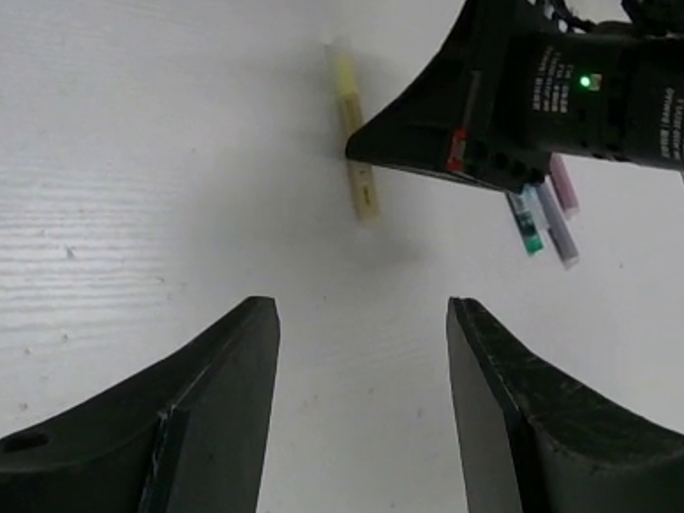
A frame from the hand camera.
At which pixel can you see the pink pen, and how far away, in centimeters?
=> column 565, row 185, 52 cm
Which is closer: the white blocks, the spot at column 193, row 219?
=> White blocks not visible.
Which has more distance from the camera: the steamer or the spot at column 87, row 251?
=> Not in frame.
